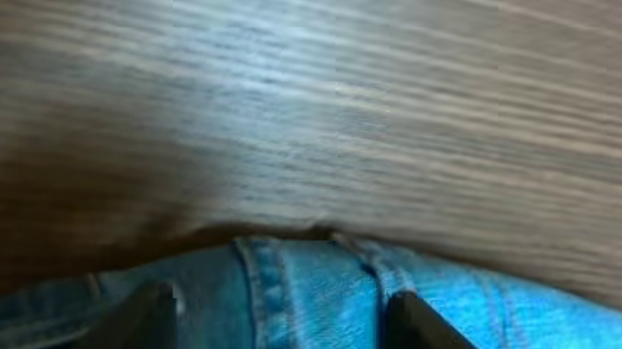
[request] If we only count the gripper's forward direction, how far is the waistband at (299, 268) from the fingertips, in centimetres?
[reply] Approximately 4.2 centimetres.
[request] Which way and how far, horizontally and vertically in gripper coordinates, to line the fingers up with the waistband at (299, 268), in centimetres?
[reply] Right by 0.5 centimetres and down by 2.8 centimetres.
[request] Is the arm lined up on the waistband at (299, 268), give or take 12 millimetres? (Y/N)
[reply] N.
